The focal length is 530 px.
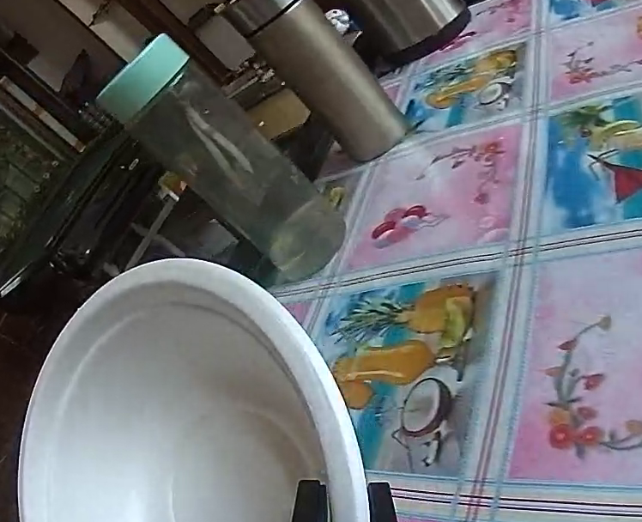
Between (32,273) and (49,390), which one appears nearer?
(49,390)

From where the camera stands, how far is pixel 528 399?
0.23m

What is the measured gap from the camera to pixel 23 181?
2.97 metres

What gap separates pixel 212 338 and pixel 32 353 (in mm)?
3004

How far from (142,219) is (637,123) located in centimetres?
210.2

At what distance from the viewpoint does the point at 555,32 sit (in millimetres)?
435

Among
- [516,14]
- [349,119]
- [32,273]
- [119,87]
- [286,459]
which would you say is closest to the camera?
[286,459]

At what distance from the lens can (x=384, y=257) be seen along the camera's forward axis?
367 mm

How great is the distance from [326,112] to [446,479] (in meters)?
0.33

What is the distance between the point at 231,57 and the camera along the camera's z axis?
2.99m

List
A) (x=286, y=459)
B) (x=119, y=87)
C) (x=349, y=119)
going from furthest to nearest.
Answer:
(x=349, y=119) → (x=119, y=87) → (x=286, y=459)

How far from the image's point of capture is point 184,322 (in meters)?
0.15

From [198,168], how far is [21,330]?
282.0cm

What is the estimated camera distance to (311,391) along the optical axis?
0.336ft

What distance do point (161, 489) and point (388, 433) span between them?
0.14 m

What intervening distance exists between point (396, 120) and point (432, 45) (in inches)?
6.43

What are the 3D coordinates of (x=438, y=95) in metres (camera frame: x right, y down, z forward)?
(0.109, -0.161, 0.482)

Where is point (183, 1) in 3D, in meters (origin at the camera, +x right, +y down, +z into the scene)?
(-0.779, -1.521, 2.712)

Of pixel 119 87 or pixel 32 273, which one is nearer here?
pixel 119 87

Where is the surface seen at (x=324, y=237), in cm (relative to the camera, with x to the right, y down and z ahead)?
(0.2, -1.8, 40.4)

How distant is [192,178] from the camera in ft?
1.20

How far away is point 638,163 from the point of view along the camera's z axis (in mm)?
272

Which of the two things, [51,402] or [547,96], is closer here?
[51,402]
